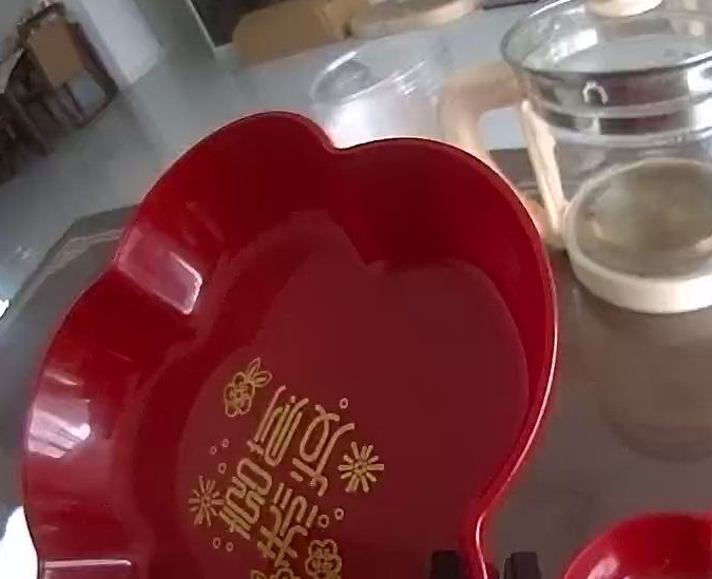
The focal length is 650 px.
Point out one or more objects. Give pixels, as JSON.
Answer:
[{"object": "glass kettle", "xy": [652, 170]}]

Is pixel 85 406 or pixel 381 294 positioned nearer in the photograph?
pixel 381 294

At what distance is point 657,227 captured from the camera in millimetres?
378

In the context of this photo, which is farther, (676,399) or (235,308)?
(676,399)

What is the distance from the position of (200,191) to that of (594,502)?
0.816ft

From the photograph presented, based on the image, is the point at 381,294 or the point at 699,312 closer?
the point at 381,294

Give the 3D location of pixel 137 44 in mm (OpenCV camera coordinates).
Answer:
(-1642, -1831, 4401)

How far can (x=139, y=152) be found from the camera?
3.076 metres

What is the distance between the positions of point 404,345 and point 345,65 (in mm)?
384

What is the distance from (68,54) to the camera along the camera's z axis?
402.2 cm

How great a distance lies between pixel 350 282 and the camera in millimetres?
188

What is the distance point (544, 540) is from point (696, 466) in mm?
91

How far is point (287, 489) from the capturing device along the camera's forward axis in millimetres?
177

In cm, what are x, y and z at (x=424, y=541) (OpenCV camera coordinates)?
(1.5, 5.9, 14.4)

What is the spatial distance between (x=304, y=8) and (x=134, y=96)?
180.1 cm

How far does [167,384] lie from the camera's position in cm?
21.9

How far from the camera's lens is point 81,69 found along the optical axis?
4149mm

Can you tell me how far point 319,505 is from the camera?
16.9 centimetres
